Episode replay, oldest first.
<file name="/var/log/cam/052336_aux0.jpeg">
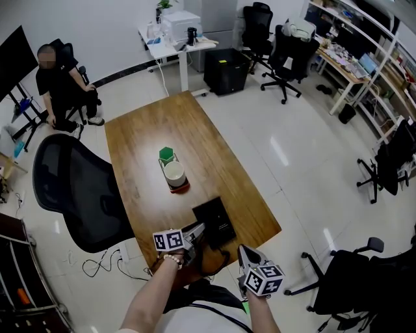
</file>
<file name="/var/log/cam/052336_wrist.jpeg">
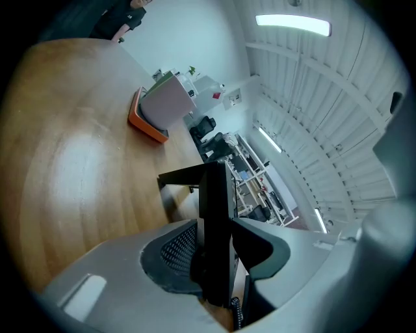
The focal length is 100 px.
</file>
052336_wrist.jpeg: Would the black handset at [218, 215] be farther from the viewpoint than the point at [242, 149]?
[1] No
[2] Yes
1

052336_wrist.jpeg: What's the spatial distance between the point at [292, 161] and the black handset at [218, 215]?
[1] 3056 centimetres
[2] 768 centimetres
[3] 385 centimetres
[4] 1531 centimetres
3

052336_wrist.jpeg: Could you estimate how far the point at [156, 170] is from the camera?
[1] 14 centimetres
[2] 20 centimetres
1

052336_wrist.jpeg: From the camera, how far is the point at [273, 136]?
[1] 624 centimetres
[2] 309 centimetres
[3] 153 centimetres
2

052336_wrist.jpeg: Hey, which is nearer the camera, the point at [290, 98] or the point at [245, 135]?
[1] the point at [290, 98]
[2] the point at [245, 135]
1

